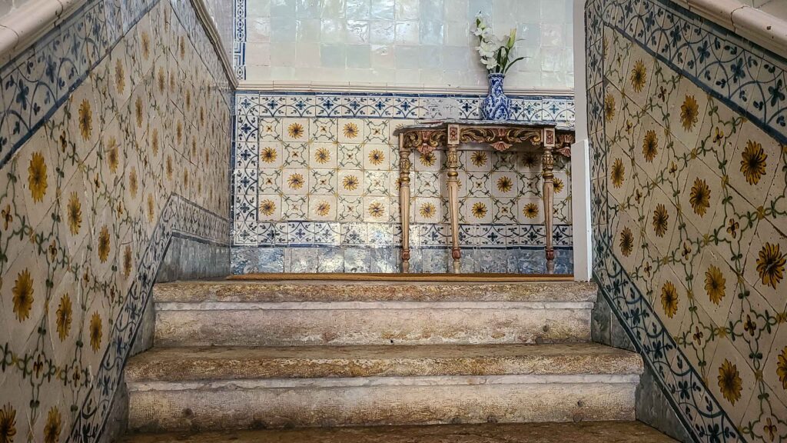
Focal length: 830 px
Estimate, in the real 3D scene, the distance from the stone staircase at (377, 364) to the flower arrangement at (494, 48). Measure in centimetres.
290.1 centimetres
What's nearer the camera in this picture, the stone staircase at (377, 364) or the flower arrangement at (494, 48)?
The stone staircase
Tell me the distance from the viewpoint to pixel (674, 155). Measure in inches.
85.1 inches
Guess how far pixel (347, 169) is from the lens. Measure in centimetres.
467.2 centimetres
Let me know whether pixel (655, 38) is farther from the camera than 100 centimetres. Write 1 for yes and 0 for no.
1
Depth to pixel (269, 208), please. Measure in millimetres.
4590 millimetres
